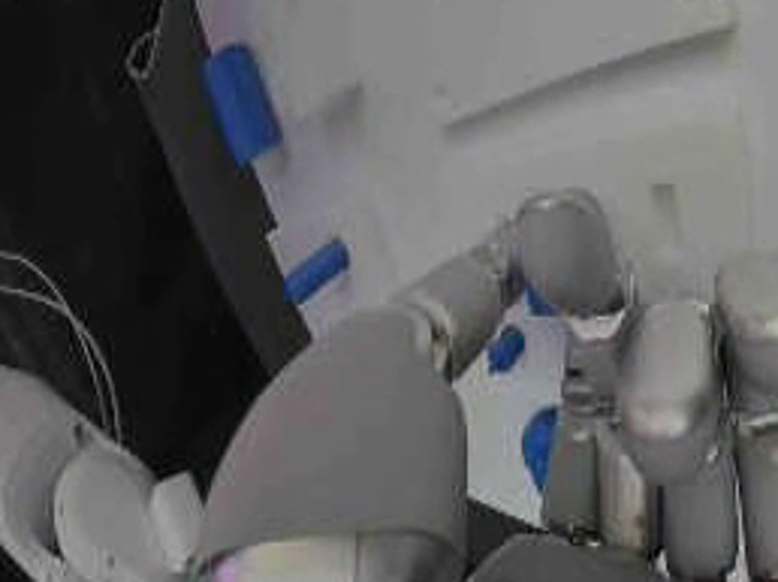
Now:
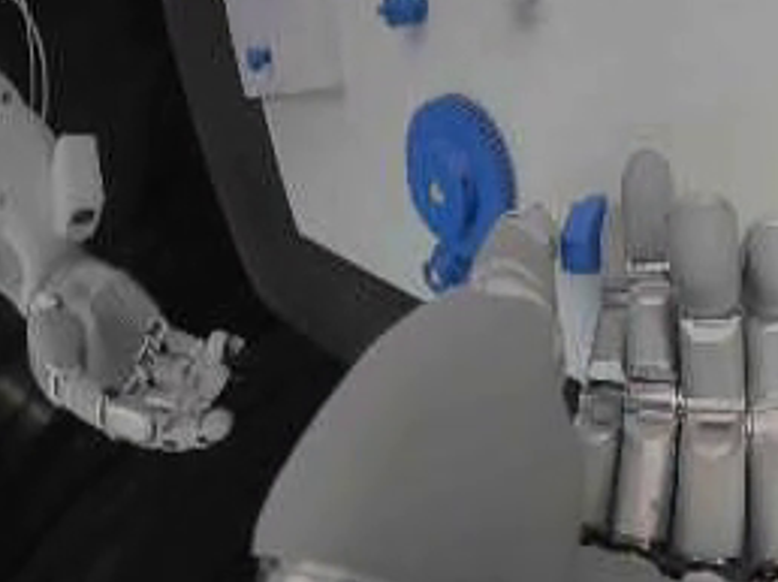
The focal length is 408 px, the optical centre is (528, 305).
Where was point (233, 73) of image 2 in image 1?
[301, 330]
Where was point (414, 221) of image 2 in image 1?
[530, 480]
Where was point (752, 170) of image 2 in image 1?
out of view
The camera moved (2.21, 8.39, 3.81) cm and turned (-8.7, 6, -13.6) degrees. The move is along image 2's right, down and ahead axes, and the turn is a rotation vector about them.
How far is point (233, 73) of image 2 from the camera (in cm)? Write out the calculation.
In image 1: (301, 330)
Lens distortion: too large to triangulate
Depth ≈ 30.6 cm
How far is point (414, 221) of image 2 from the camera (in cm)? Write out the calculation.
In image 1: (530, 480)
Lens distortion: too large to triangulate
Depth ≈ 22.4 cm
